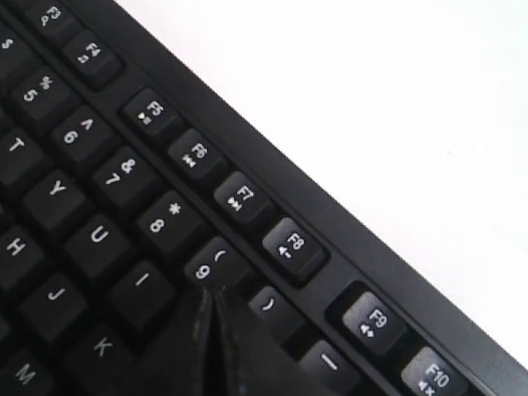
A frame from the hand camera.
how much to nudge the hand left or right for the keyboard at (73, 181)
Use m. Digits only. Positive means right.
-0.039

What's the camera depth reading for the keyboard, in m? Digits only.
0.144

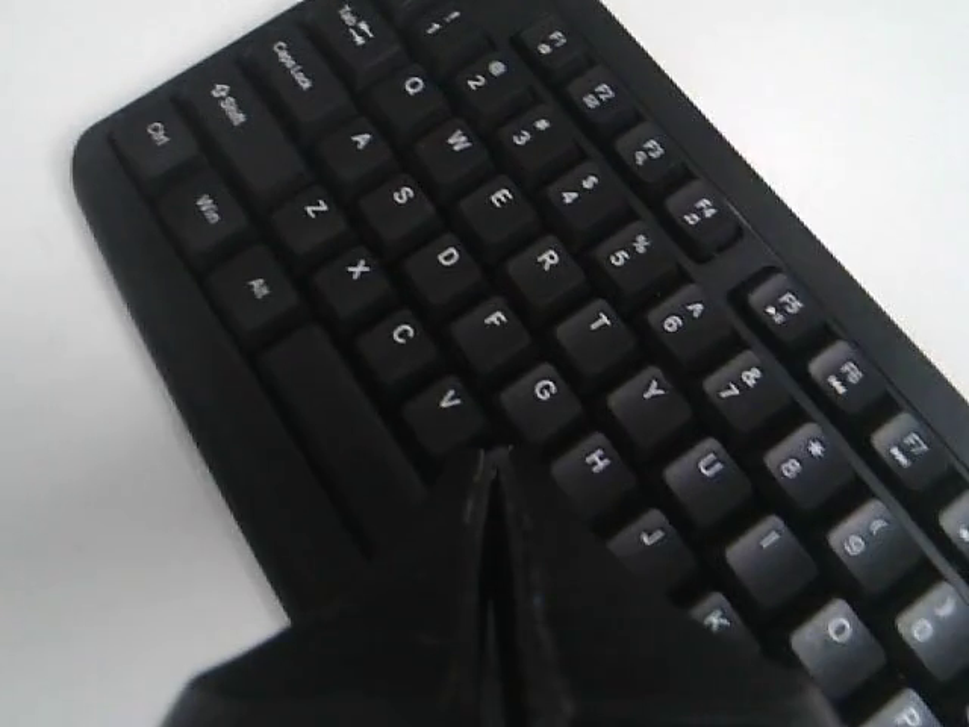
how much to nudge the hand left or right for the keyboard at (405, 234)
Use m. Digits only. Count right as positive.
-0.019

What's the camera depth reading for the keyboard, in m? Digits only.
0.175

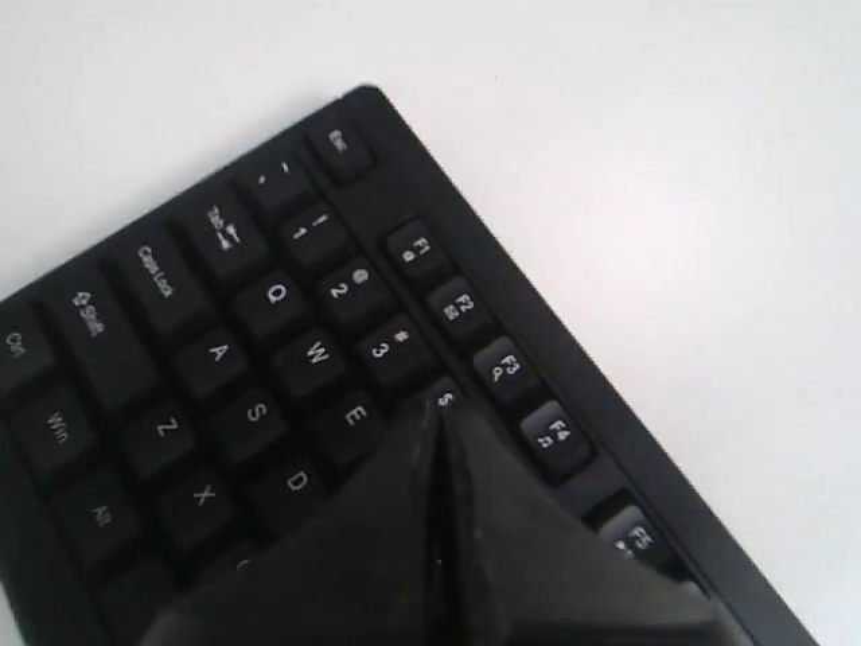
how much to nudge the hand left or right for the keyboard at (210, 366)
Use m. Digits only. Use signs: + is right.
-0.054

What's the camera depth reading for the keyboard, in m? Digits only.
0.160

